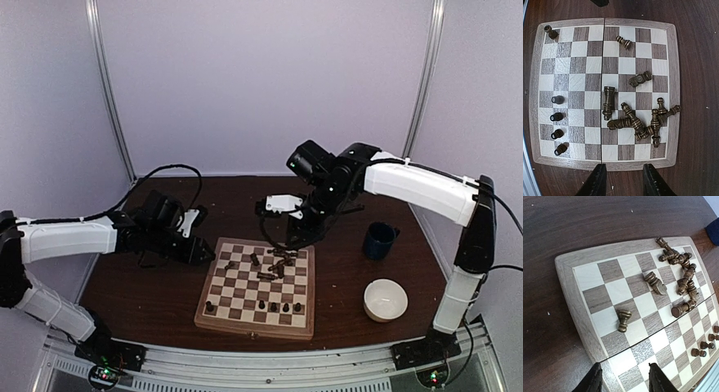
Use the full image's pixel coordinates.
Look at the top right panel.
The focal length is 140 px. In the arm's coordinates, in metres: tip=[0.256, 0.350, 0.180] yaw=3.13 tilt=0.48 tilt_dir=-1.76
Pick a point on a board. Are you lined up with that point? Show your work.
Board: pixel (672, 81)
Going straight down, the gripper lands at: (617, 134)
Error right in the image: about 0.102 m
Error up in the image: about 0.089 m
Image right, in the arm's axes = (cos(yaw), sin(yaw)) = (cos(3.13), sin(3.13)) = (-1.000, 0.012)
Image up, in the arm's axes = (-sin(yaw), cos(yaw)) = (-0.012, -1.000)
Move = error right * image right + error up * image up = 0.102 * (-1.000, 0.012) + 0.089 * (-0.012, -1.000) = (-0.103, -0.088) m
Goal = tip + move = (0.256, 0.350) + (-0.103, -0.088) = (0.153, 0.262) m
Length of the move = sqrt((-0.103)^2 + (-0.088)^2) = 0.135 m
Lined up (within 0.02 m)? 0.135 >= 0.02, so no
